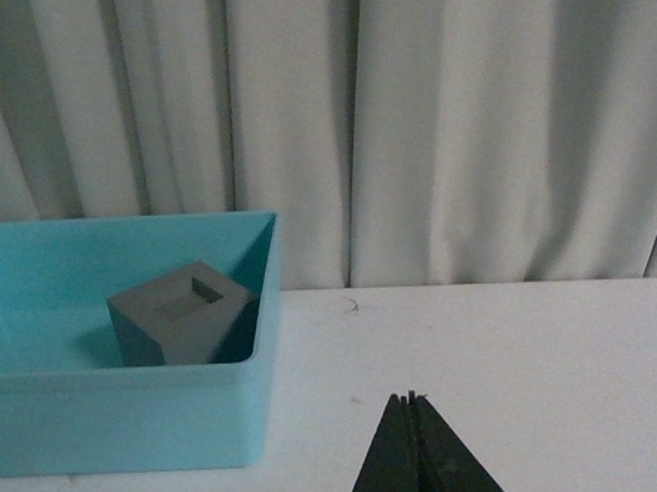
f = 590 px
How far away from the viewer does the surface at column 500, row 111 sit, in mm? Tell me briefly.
Close to 538 millimetres.
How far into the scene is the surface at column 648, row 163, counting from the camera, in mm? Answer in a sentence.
The depth is 547 millimetres.
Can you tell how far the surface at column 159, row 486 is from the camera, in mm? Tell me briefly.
Somewhere near 410 millimetres.
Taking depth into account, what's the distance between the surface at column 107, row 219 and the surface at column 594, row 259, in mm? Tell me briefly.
Around 501 millimetres.
